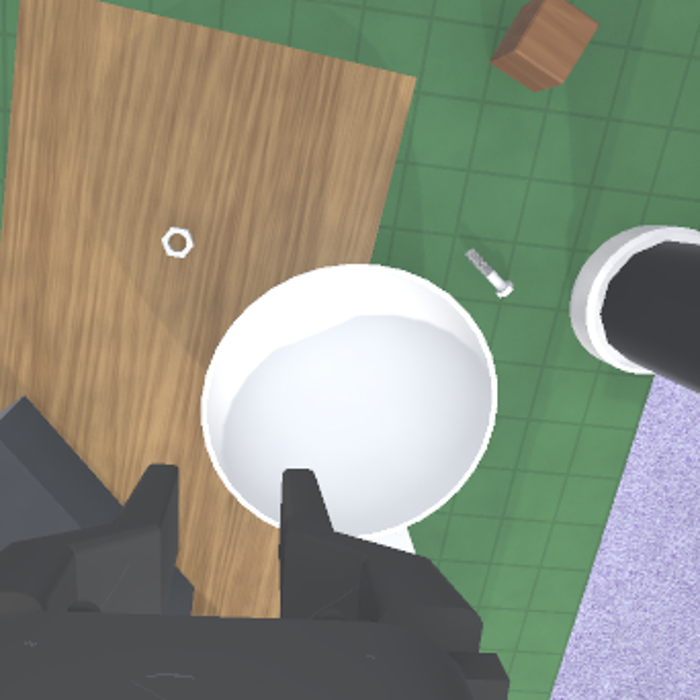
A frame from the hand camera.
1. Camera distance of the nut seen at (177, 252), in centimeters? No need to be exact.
It's about 32 centimeters away.
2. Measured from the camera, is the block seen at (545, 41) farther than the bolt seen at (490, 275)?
No
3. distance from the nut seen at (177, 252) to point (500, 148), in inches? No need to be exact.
Estimated: 8 inches.
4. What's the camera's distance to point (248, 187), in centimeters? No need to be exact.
Approximately 32 centimeters.
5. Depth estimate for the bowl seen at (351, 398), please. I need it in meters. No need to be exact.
0.37 meters from the camera.
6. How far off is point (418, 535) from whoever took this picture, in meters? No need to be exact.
Approximately 0.41 meters.
